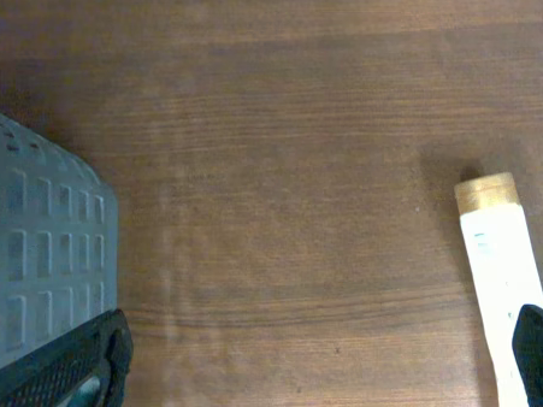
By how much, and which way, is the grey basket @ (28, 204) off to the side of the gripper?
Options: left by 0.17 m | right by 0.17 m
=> left by 0.17 m
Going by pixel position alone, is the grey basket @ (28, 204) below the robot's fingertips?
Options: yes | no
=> no
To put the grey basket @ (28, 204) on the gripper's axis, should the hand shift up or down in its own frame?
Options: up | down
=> down
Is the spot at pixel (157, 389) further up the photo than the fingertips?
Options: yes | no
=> no
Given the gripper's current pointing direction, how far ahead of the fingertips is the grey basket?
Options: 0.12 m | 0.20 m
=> 0.12 m
